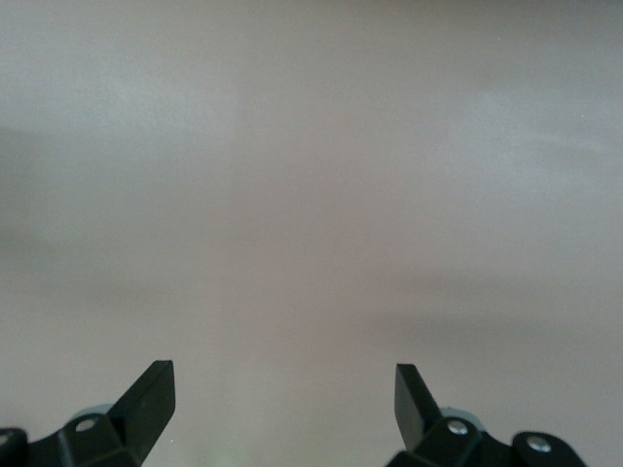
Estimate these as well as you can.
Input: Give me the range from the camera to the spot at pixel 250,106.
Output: About 54.4 centimetres
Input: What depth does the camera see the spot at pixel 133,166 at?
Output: About 55.5 centimetres
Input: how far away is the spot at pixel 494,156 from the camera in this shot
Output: About 55.8 centimetres
